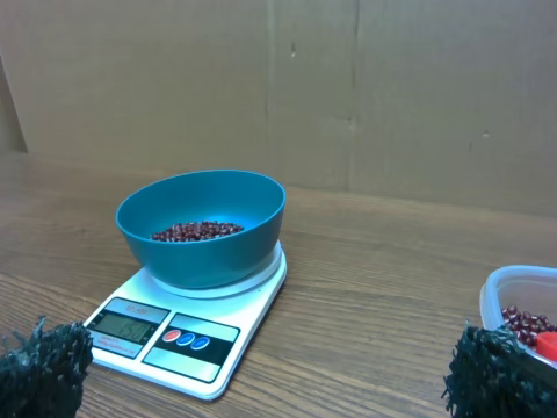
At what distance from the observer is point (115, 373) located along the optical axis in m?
0.316

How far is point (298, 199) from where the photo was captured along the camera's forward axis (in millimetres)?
622

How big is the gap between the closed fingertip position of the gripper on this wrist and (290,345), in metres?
0.259

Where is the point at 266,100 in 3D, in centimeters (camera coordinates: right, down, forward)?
(-2.1, -18.5, 63.9)

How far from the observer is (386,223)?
1.759ft

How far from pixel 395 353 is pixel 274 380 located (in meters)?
0.107

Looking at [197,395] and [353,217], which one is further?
[353,217]

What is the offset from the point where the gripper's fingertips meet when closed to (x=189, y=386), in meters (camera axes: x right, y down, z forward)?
(-0.067, 0.101, 0.191)

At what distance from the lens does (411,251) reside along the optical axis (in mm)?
471

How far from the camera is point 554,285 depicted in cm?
30.0

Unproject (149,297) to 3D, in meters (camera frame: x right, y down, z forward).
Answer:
(-0.127, 0.087, 0.369)

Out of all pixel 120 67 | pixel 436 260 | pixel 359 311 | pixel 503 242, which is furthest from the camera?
pixel 120 67

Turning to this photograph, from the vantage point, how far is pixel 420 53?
1.724ft

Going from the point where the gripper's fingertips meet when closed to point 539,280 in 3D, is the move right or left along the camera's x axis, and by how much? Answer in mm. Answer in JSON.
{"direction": "right", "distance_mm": 210}

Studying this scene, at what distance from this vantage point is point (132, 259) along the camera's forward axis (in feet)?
1.553

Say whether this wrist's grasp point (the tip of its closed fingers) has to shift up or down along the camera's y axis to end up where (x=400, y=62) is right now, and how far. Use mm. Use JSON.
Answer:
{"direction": "up", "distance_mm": 245}

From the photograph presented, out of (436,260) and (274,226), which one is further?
(436,260)

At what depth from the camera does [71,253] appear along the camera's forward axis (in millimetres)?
493

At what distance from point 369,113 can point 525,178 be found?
24.0cm

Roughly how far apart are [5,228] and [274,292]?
457mm

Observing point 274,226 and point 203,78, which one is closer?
point 274,226

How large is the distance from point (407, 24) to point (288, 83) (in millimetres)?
195

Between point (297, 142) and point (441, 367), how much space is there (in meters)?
0.430

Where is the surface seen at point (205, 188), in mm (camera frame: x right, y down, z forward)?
(-87, -25, 453)

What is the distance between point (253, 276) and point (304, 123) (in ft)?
1.133

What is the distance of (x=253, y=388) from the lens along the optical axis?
0.978 feet

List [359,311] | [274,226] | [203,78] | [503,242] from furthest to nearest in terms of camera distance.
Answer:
[203,78] → [503,242] → [359,311] → [274,226]
